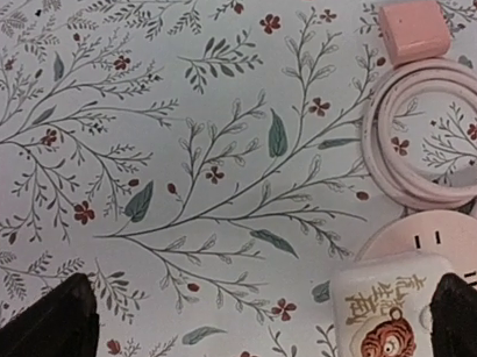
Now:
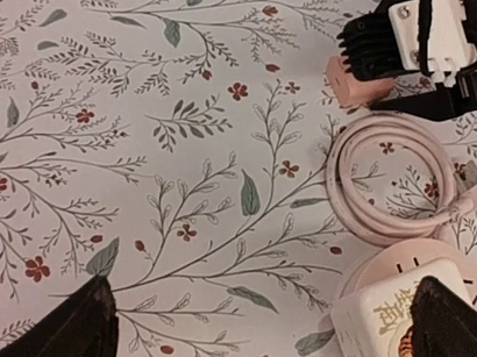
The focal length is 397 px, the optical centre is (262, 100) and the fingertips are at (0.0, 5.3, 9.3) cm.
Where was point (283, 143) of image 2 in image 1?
[315, 78]
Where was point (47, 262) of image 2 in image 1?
[92, 206]
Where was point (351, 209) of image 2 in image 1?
[384, 164]
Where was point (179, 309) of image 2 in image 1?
[206, 250]
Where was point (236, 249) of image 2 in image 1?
[261, 191]
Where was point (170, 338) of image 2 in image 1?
[196, 277]
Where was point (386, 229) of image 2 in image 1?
[418, 192]
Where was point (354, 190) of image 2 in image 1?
[390, 144]
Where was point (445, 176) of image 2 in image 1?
out of view
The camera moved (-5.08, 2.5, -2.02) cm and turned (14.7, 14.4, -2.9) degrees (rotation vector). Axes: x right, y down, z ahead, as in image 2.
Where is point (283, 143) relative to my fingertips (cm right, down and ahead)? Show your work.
In image 1: (315, 78)
Lens distortion: small
With the camera's turn undone = (315, 78) rotated by (-14.7, -14.4, 2.9) degrees = (213, 182)
Parallax in x = 213 - 283 = -70 px
Pixels from centre = 213 - 262 = -49 px
Depth = (focal length * move right - pixels from centre * move ahead) / parallax = (397 * (-5.08) - (-49) * (-2.02)) / (-70) = (-2016.76 - 98.98) / (-70) = -2115.74 / (-70) = 30.2 cm
Right of the camera = (x - centre x) * depth / focal length = (283 - 262) * 30.2 / 397 = 1.6 cm
Down from the camera = (y - centre y) * depth / focal length = (143 - 100) * 30.2 / 397 = 3.3 cm
Offset = (right, down, depth) - fingertips = (1.6, 3.3, 30.2) - (0.0, 5.3, 9.3) = (1.6, -2.0, 20.9) cm
Would the fingertips close on that exact spot? no
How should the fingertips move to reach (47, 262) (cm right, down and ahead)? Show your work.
In image 1: (92, 206)
Lens distortion: too large to triangulate
Depth ≈ 22.8 cm
Right of the camera ≈ -14.7 cm
Down from the camera ≈ 11.0 cm
Offset = (right, down, depth) - fingertips = (-14.7, 11.0, 22.8) - (0.0, 5.3, 9.3) = (-14.7, 5.7, 13.5) cm
Would the fingertips close on that exact spot? no
